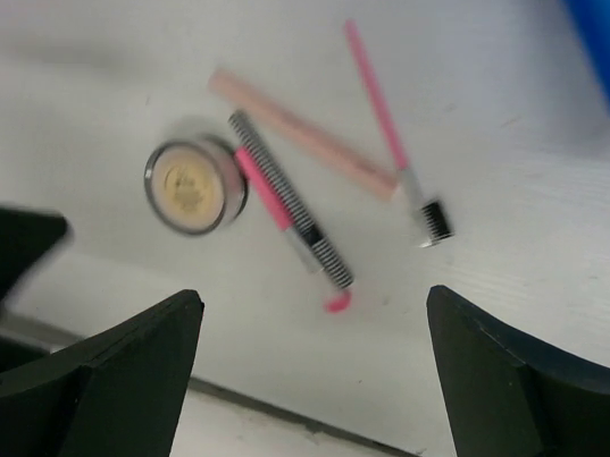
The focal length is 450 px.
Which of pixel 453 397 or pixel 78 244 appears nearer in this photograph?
pixel 453 397

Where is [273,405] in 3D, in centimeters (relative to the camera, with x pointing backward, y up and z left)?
(-35.0, -13.9, 2.5)

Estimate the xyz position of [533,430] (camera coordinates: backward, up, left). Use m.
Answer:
(-0.069, -0.033, -0.037)

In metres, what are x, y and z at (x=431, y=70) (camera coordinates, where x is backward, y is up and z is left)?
(-0.236, 0.084, -0.067)

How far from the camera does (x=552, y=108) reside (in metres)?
0.220

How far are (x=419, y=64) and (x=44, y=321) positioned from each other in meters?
0.392

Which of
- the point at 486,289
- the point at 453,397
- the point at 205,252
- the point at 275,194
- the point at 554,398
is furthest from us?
the point at 205,252

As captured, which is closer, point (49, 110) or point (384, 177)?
point (384, 177)

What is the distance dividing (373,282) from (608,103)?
0.526 feet

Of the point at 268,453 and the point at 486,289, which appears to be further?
the point at 268,453

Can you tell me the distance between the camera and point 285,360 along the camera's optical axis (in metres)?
0.331

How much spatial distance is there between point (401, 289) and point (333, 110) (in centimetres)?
11.7

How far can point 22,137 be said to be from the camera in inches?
14.13

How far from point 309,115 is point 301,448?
0.836 ft

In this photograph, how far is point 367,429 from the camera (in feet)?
1.062

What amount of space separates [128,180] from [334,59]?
0.578ft

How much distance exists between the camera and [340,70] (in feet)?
0.831

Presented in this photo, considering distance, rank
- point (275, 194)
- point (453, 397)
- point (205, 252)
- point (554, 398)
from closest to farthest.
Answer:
point (554, 398) < point (453, 397) < point (275, 194) < point (205, 252)

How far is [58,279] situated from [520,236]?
1.207ft

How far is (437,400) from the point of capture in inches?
11.60

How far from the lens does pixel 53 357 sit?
0.093 m

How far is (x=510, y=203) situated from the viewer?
24.0cm

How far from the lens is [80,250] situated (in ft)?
1.229
